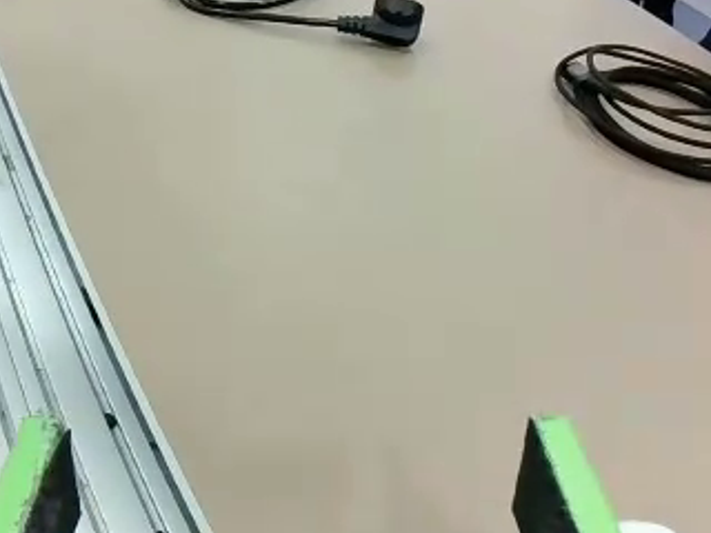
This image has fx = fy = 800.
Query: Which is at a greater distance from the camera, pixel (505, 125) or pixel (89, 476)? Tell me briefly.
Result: Pixel (505, 125) is deeper.
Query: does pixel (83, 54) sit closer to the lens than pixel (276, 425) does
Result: No
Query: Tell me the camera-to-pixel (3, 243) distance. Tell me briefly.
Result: Looks like 0.551 metres.
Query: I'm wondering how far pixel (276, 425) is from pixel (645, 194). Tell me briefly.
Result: About 0.292 metres.
